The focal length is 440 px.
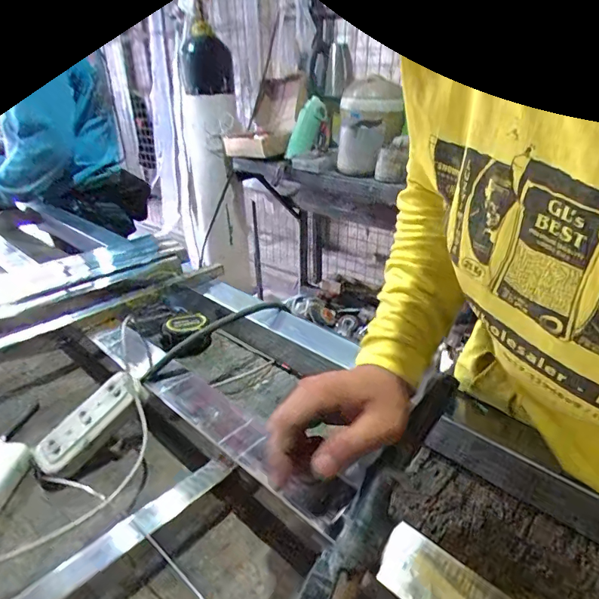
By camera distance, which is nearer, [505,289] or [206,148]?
[505,289]

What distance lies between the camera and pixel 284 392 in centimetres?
55.5

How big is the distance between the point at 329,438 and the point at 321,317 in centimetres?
147.4

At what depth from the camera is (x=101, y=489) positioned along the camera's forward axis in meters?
0.443

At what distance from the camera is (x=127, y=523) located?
0.351 m

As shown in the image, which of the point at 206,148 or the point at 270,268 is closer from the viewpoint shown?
the point at 206,148

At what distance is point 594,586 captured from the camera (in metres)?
0.345

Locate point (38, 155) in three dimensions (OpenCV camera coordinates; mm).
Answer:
(-621, -343, 1035)

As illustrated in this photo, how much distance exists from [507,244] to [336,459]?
18.6 cm

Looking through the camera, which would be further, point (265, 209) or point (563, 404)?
point (265, 209)

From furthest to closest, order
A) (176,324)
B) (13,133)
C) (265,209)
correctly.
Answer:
1. (265,209)
2. (13,133)
3. (176,324)

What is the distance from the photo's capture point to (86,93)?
107.6 centimetres

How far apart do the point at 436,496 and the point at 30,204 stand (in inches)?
45.71

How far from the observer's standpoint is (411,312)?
0.394 metres

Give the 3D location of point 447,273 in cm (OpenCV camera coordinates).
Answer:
(13.8, -2.4, 40.4)

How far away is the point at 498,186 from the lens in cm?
25.9

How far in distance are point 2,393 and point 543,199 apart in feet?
2.051

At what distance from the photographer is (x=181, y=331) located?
619 mm

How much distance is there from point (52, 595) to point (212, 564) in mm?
117

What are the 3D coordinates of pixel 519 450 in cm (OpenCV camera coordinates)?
(21.9, 15.0, 43.4)

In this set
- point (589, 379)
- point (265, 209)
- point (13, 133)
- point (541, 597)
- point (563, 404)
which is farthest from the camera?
point (265, 209)

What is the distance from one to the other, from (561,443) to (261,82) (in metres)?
1.807

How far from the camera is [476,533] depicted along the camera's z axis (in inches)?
15.17
